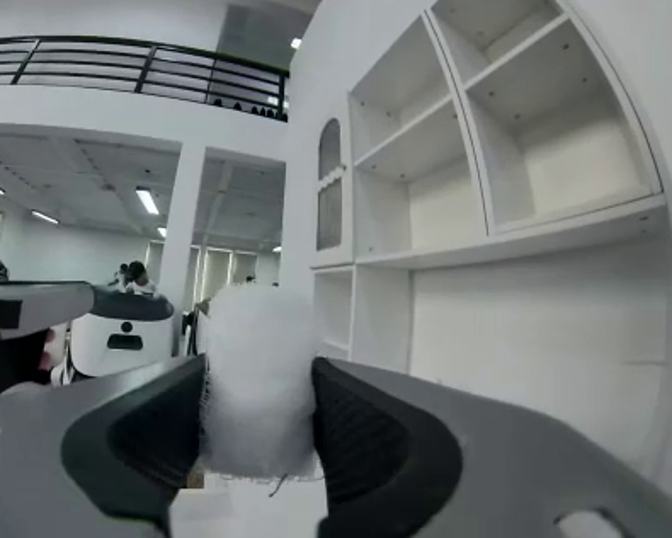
The z-distance from the camera to pixel (308, 239) is 1.60 m.
The distance from the camera to pixel (402, 198) is 0.90 m.
The z-distance from the camera to the ball at (256, 385) is 0.09 m.
Of pixel (50, 215) and pixel (172, 9), the one sitting further away is pixel (50, 215).
The depth at pixel (463, 125) is 0.47 m.
